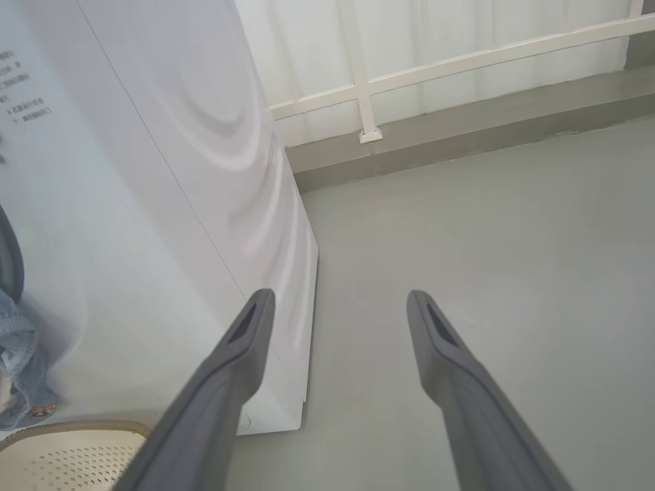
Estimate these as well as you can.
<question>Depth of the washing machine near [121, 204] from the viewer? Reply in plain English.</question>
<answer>The washing machine near [121, 204] appears at a camera distance of 9.5 inches.</answer>
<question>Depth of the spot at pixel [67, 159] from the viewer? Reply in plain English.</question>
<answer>The spot at pixel [67, 159] appears at a camera distance of 8.8 inches.</answer>
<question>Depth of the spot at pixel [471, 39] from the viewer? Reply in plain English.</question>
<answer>The spot at pixel [471, 39] appears at a camera distance of 41.5 inches.</answer>
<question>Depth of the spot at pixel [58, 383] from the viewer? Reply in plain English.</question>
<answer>The spot at pixel [58, 383] appears at a camera distance of 14.9 inches.</answer>
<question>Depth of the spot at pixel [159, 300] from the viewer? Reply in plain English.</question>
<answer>The spot at pixel [159, 300] appears at a camera distance of 11.7 inches.</answer>
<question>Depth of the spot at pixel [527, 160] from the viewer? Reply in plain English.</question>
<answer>The spot at pixel [527, 160] appears at a camera distance of 36.9 inches.</answer>
